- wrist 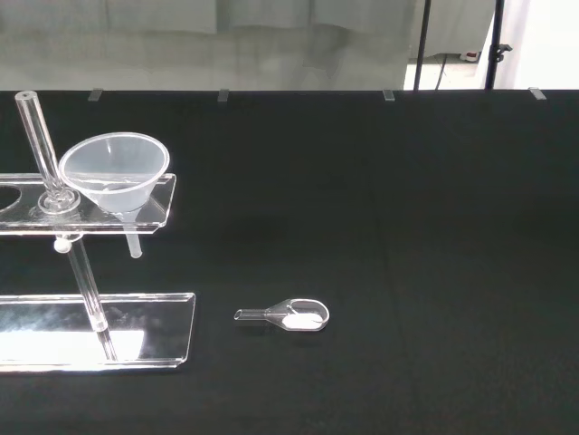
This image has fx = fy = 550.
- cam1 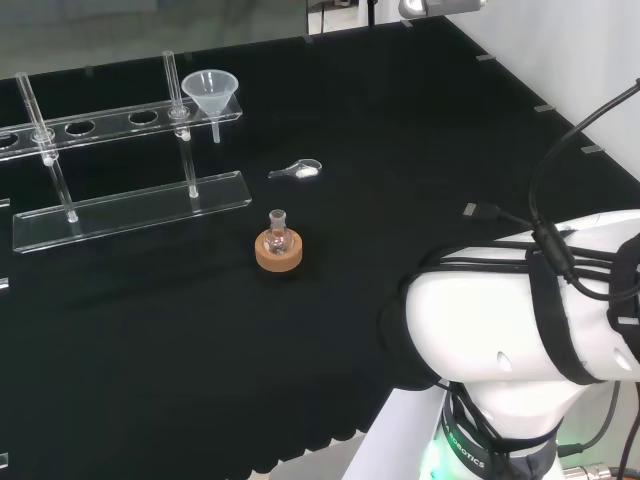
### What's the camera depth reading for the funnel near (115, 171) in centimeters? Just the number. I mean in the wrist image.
49.2

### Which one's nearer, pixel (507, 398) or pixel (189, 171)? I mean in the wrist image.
pixel (507, 398)

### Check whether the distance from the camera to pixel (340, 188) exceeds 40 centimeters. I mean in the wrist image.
Yep

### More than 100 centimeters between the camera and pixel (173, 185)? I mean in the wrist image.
Nope

